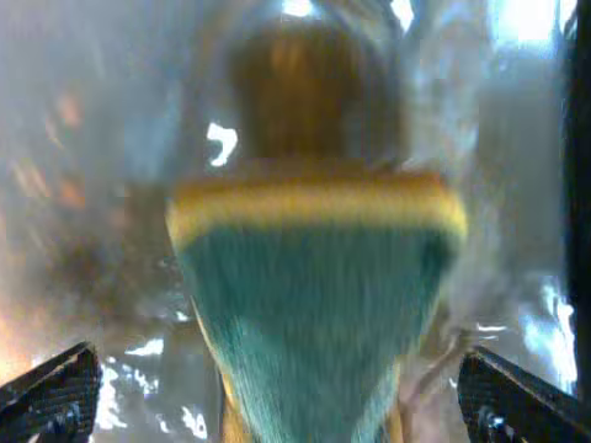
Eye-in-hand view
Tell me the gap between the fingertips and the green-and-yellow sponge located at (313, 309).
~0.029 metres.

